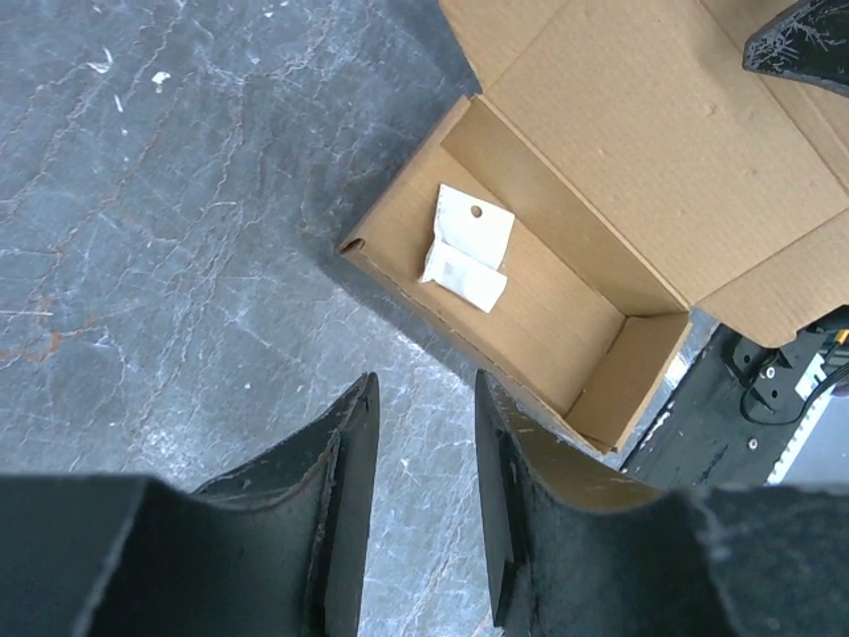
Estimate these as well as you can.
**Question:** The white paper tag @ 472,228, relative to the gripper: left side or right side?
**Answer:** To bring the tool in line with the white paper tag @ 472,228, nudge it right.

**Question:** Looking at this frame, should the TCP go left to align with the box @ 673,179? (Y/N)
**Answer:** N

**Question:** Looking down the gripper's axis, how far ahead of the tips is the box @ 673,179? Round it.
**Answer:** Looking down the gripper's axis, the fingertips are behind the box @ 673,179 by 14cm.

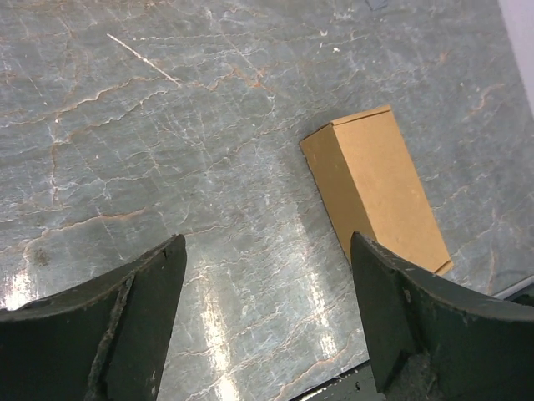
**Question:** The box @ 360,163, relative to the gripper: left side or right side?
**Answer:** To bring the tool in line with the box @ 360,163, nudge it right.

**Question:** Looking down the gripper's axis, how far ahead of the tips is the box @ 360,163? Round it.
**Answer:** Looking down the gripper's axis, the fingertips are behind the box @ 360,163 by 14cm.

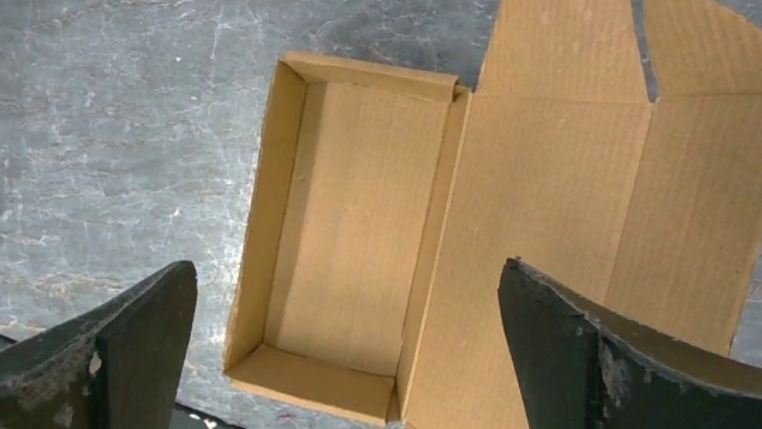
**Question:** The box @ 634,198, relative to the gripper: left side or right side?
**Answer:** To bring the tool in line with the box @ 634,198, nudge it right.

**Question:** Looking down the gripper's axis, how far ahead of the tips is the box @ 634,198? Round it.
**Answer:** Looking down the gripper's axis, the fingertips are behind the box @ 634,198 by 5cm.

